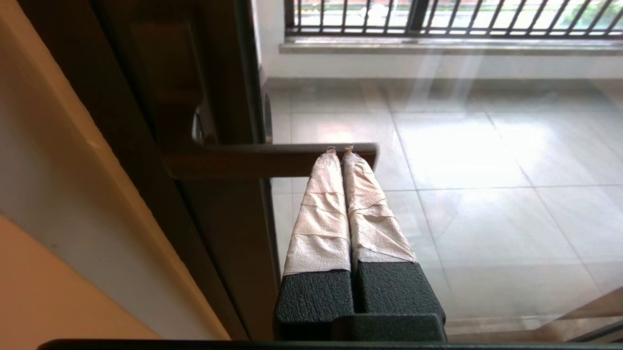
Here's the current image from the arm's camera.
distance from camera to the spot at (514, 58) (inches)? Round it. 80 inches
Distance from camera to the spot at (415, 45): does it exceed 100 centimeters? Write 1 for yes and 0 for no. 1
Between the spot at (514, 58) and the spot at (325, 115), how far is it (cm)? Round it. 129 centimeters
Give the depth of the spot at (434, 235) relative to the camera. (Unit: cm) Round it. 141 centimeters
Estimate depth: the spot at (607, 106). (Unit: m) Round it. 1.99 meters
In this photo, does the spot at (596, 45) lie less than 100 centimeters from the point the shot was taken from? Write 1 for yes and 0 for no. 0
